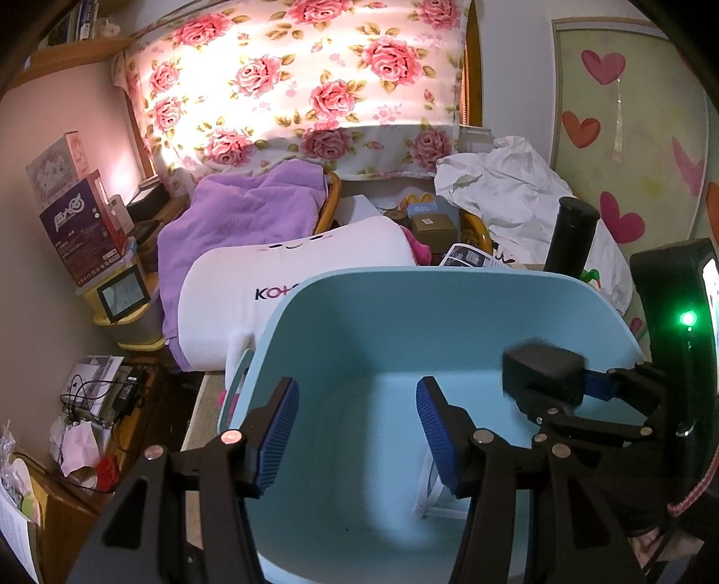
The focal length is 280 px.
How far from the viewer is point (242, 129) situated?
2.768 ft

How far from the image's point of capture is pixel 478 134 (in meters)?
0.87

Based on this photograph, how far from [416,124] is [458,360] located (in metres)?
0.94

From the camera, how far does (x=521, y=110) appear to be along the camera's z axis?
773 millimetres

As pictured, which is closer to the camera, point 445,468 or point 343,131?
point 445,468

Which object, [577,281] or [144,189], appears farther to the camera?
[144,189]

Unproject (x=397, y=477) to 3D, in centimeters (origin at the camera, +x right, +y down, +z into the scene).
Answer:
(4.4, 17.0, 24.4)

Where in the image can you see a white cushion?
(287, 287)

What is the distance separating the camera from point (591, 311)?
0.703ft

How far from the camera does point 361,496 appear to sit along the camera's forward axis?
0.23 meters

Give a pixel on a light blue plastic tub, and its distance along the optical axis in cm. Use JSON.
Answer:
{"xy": [449, 314], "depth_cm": 27.3}

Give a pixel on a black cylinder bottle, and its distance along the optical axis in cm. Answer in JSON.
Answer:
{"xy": [571, 234], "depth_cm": 28.4}

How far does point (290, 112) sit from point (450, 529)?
3.899ft

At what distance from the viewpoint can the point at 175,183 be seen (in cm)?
95.3

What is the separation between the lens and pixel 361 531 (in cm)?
20.4

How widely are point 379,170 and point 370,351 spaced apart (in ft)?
2.99

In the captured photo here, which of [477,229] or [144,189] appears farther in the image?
[144,189]

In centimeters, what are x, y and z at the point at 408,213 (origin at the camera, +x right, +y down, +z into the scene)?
(20.4, -37.2, 99.1)

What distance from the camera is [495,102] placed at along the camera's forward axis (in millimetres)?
771

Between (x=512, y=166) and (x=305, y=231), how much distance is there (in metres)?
0.72
